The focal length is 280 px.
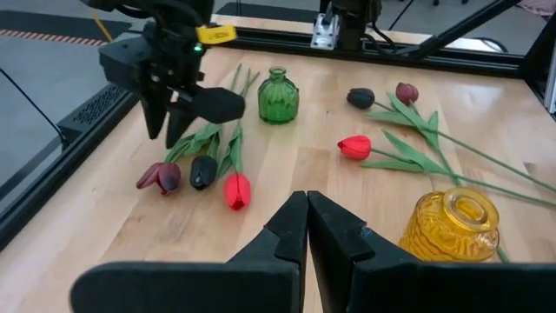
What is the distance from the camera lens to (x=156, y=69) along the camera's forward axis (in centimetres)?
30.4

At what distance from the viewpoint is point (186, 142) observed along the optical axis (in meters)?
0.42

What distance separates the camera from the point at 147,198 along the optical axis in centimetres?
36.4

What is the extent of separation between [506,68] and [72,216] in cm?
80.1

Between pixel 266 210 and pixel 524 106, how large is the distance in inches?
20.32

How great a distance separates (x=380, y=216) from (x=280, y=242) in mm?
314

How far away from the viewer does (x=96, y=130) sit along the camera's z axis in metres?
0.43

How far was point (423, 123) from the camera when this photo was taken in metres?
0.45

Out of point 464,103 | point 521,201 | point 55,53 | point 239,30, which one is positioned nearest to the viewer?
point 521,201

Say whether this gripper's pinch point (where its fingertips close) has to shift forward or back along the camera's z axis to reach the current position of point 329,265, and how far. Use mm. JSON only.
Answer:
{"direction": "back", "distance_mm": 31}

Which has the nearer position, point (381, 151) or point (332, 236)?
point (332, 236)

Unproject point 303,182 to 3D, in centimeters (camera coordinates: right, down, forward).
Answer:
(3.2, 3.1, 38.7)

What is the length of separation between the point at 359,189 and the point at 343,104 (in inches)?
7.37

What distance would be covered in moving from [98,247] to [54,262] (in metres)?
0.04

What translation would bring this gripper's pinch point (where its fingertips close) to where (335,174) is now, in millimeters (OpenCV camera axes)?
(68, 2, 288)

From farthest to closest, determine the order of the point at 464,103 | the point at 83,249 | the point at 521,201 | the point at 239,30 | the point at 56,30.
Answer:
the point at 56,30, the point at 239,30, the point at 464,103, the point at 521,201, the point at 83,249

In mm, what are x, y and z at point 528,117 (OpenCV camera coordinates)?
(436, -73, 489)

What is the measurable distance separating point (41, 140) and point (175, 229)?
6.170 ft

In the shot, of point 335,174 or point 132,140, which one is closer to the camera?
point 335,174

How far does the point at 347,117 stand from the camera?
19.00 inches

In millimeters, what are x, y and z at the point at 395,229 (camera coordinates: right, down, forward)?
(139, 84, 339)

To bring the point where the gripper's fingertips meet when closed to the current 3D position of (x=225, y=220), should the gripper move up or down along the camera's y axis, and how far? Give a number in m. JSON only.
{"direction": "down", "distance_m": 0.056}

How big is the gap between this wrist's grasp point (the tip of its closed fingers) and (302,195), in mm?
11

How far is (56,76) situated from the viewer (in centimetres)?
216.3

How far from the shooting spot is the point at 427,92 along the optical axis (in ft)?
1.76

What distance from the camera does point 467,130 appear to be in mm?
463

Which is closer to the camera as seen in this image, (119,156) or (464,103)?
(119,156)
